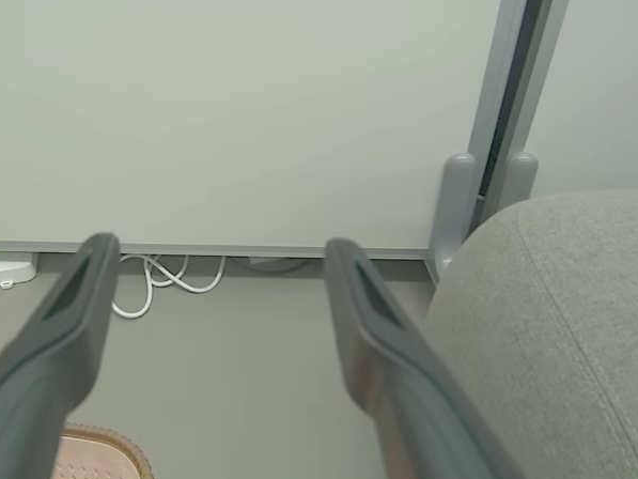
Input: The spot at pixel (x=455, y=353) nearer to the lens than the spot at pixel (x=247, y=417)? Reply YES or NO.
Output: YES
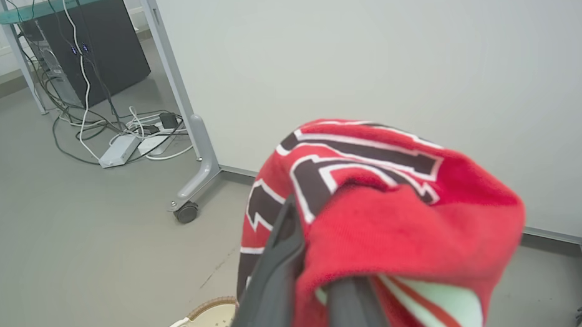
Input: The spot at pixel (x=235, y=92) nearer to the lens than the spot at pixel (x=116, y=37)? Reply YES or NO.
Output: YES
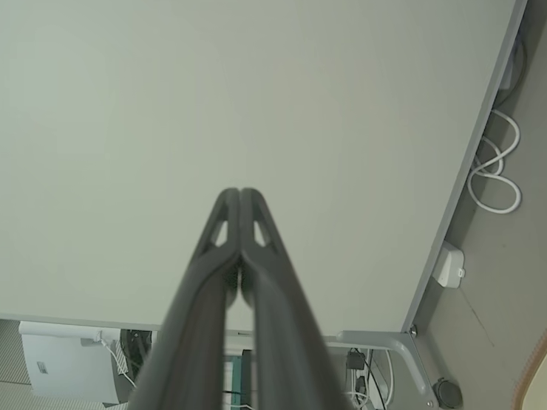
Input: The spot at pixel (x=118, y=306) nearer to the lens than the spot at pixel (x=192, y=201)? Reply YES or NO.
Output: NO
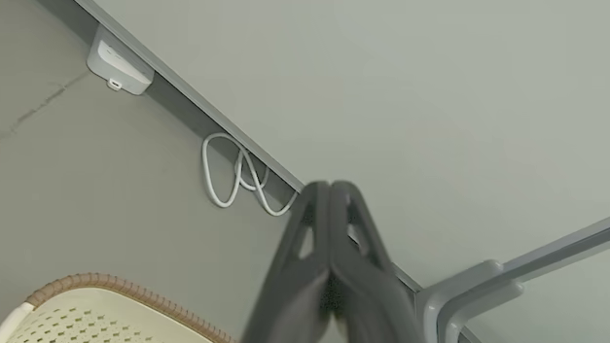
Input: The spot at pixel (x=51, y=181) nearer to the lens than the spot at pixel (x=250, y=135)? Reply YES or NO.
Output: YES
